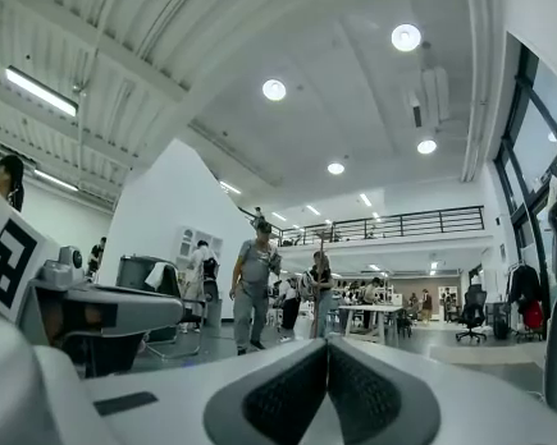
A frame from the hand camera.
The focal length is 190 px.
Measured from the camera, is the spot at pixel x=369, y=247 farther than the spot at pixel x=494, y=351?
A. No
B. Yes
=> B. Yes
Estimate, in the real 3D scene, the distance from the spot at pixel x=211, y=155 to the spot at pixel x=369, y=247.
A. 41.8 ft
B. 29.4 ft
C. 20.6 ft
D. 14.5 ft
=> C. 20.6 ft
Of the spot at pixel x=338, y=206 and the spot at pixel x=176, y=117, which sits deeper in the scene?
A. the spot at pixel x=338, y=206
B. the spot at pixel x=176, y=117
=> A. the spot at pixel x=338, y=206
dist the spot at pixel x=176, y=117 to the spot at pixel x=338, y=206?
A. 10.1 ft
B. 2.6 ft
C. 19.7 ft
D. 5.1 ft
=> C. 19.7 ft
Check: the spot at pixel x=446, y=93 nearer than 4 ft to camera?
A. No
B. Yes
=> A. No
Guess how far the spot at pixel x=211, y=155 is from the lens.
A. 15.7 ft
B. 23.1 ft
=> B. 23.1 ft
